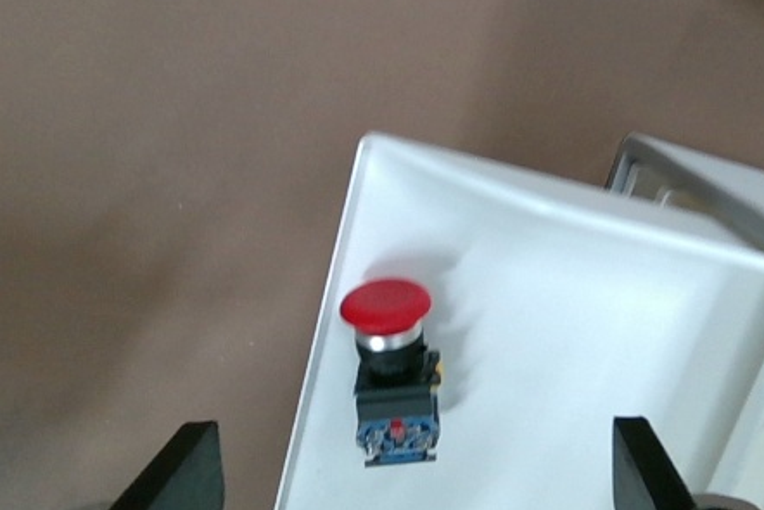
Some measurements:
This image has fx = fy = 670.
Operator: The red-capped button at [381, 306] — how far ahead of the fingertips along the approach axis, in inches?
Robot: 4.6 in
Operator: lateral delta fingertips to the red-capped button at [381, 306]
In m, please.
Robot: Left 0.021 m
